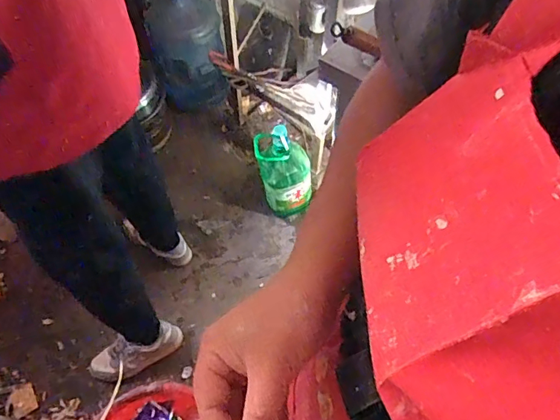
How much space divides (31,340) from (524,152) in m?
1.575

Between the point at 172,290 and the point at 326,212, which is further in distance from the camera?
the point at 172,290

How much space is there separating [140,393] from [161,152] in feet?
2.998

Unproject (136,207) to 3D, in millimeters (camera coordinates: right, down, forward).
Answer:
(-508, -7, 1586)

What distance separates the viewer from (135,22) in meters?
1.585

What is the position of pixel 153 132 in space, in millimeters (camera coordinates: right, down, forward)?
(-465, -285, 1645)

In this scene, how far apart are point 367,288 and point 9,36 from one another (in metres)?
0.590

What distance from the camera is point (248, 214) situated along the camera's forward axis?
160.9 centimetres

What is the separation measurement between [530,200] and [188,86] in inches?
64.26

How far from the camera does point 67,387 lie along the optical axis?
51.36 inches

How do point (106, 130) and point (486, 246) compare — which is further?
point (106, 130)

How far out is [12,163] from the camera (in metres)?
0.681

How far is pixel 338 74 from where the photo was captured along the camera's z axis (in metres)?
0.879

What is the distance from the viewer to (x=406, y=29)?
30.3 centimetres

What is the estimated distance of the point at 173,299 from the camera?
4.625 ft

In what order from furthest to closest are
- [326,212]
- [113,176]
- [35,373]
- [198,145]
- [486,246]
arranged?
[198,145]
[113,176]
[35,373]
[326,212]
[486,246]

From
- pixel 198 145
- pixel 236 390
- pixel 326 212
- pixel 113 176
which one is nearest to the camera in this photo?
pixel 236 390

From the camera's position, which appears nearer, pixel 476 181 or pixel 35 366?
pixel 476 181

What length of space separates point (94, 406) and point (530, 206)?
139.4 centimetres

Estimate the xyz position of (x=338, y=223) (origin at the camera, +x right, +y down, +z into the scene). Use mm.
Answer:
(43, 10, 329)

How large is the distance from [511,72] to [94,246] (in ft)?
4.661

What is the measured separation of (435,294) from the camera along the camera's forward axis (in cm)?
20.4

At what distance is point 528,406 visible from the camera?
0.168 meters
